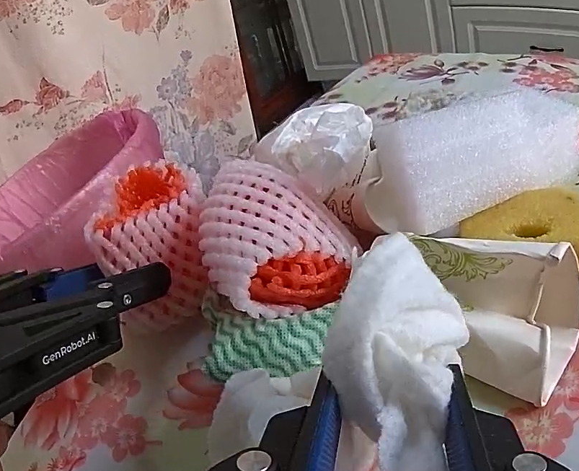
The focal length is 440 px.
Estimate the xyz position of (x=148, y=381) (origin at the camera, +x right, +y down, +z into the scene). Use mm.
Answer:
(-84, 80, 238)

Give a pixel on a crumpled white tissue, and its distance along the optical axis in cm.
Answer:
(400, 329), 10.3 cm

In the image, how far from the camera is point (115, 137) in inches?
16.66

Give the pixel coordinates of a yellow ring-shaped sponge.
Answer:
(530, 228)

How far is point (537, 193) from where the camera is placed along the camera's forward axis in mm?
199

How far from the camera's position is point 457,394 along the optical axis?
0.09 m

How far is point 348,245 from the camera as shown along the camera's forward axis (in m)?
0.20

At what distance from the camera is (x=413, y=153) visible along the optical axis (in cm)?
18.3

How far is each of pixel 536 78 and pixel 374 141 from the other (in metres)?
0.29

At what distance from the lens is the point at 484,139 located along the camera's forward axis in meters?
0.19

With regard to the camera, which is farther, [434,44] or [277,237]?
[434,44]

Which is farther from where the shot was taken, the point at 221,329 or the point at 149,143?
the point at 149,143

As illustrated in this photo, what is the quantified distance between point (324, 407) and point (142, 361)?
0.619 feet

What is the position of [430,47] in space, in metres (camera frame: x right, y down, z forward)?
(0.535, -0.772, 1.629)

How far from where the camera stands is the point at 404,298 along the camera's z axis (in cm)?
10.7

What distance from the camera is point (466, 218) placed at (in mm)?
193

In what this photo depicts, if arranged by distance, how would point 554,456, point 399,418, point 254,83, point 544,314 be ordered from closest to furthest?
point 399,418 < point 554,456 < point 544,314 < point 254,83

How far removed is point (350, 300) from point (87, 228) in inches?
6.98

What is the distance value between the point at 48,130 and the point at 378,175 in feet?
1.61
